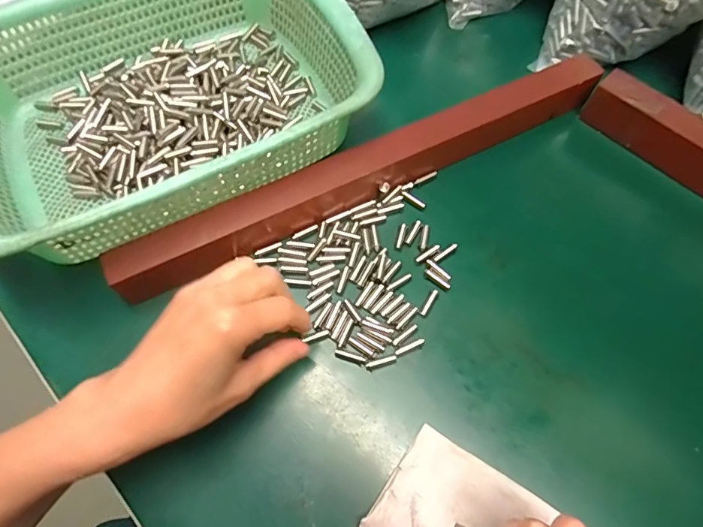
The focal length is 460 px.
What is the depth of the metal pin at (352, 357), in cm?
30.5
